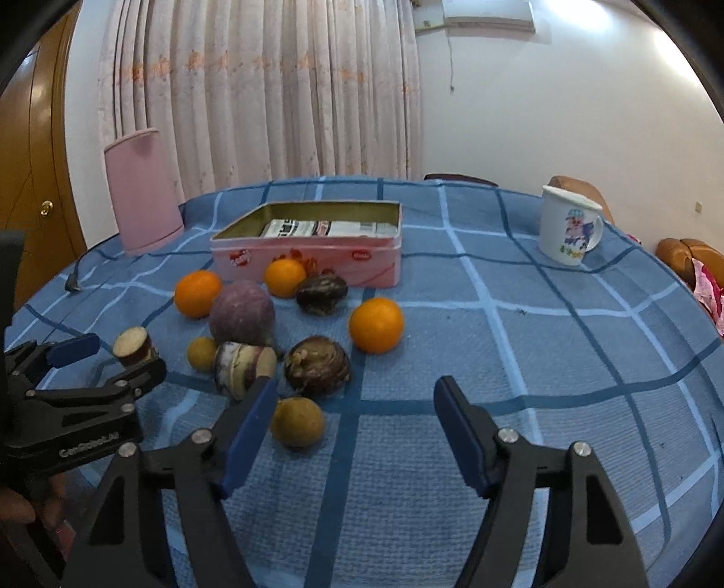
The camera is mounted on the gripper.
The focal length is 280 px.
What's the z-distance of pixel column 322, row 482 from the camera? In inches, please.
4.4in
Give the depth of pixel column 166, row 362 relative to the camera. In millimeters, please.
178mm
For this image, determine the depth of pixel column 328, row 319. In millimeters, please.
219mm
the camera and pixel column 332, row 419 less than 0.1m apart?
no
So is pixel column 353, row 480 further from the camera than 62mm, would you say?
yes
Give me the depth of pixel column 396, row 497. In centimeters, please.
10.5cm
